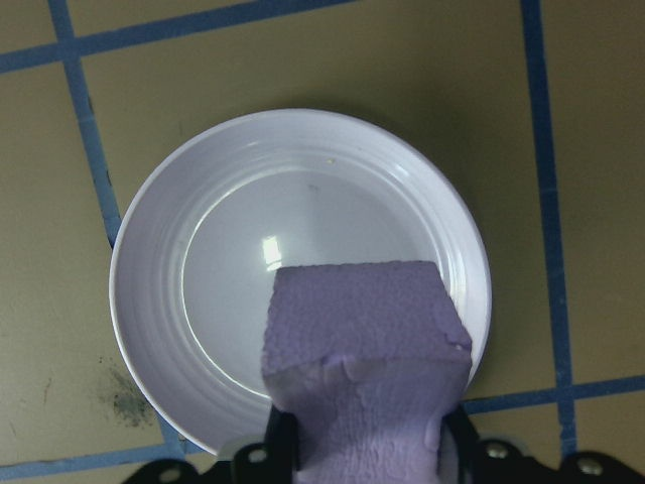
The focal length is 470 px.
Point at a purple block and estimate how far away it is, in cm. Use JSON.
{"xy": [366, 355], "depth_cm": 13.2}
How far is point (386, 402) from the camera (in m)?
0.13
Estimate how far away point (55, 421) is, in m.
0.29
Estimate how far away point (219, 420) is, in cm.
26.9
